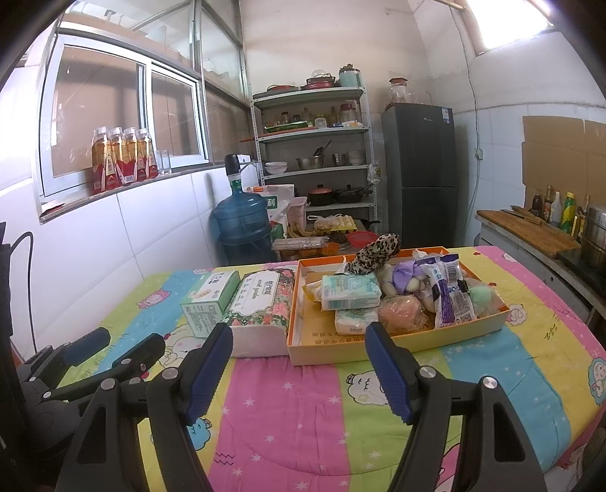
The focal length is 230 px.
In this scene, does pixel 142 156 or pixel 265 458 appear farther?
pixel 142 156

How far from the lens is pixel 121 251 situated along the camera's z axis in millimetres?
495

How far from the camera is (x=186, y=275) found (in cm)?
53.3

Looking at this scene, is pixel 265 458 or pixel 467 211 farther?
pixel 467 211

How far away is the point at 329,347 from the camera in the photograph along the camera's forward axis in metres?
0.24

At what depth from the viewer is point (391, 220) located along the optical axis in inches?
86.17

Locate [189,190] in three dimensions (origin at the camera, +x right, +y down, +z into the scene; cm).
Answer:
(-46.6, -31.3, 86.7)

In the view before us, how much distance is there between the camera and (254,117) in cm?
168.5

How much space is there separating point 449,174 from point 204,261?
1.98 meters

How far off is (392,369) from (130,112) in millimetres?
1031

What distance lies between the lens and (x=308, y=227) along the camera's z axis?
5.173 feet

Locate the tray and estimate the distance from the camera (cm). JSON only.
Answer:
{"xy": [429, 339], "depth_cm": 22.9}

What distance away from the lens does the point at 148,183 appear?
60.5cm

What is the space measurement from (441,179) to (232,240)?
173.9cm

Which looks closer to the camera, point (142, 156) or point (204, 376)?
point (204, 376)

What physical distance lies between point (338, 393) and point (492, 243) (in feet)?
3.88

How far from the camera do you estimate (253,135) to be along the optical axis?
2.03 meters

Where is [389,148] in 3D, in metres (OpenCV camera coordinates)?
(0.818, -1.073, 1.842)
